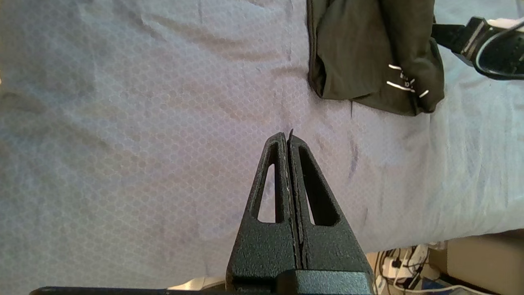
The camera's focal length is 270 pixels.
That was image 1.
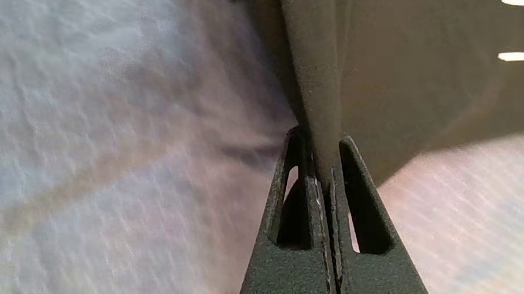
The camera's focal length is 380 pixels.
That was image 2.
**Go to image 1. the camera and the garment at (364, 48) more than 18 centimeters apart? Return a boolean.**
True

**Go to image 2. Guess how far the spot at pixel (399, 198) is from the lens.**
17.2 centimeters

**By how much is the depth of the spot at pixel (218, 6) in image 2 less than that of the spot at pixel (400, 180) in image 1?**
30.9 centimeters

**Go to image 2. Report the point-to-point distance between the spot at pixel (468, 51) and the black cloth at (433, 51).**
2.0 centimeters

